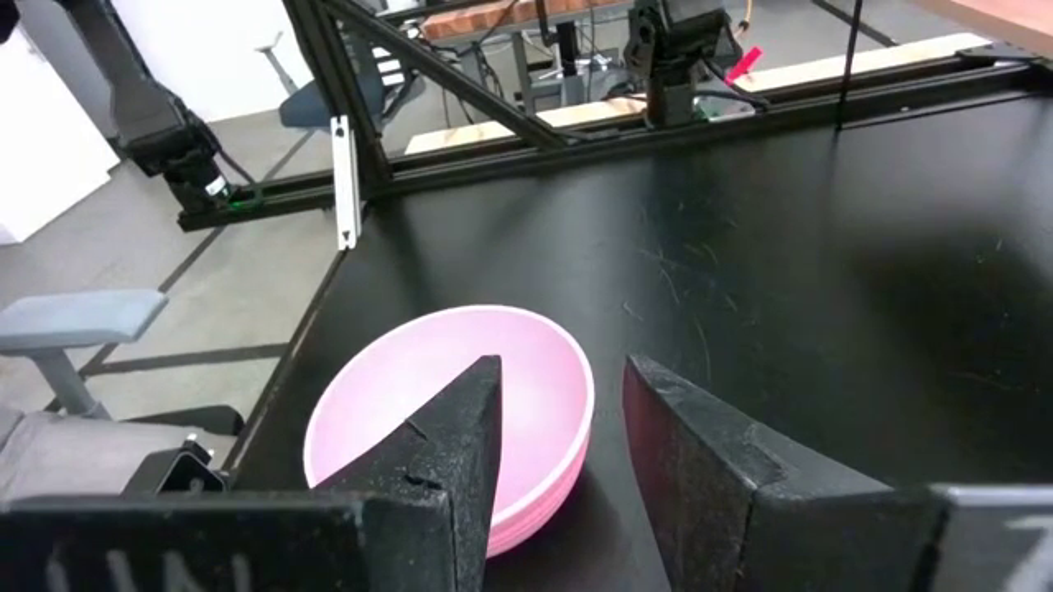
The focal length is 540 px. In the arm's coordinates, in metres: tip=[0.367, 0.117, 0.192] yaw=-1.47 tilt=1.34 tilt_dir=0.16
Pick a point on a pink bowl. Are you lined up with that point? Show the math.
Pink bowl: at (535, 408)
Spot straight below the gripper: below the image
Gap right in the image ≈ -0.041 m
Gap up in the image ≈ 0.146 m
Image right, in the arm's axes = (cos(yaw), sin(yaw)) = (cos(-1.47), sin(-1.47)) = (0.101, -0.995)
Image up, in the arm's axes = (-sin(yaw), cos(yaw)) = (0.995, 0.101)
Move = gap right × image right + gap up × image up = -0.041 × (0.101, -0.995) + 0.146 × (0.995, 0.101) = (0.141, 0.056) m
Target = tip + move = (0.367, 0.117) + (0.141, 0.056) = (0.508, 0.173) m
Distance to move = √(0.141² + 0.056²) = 0.152 m
Lined up (within 0.02 m)? 0.152 ≥ 0.02, so no
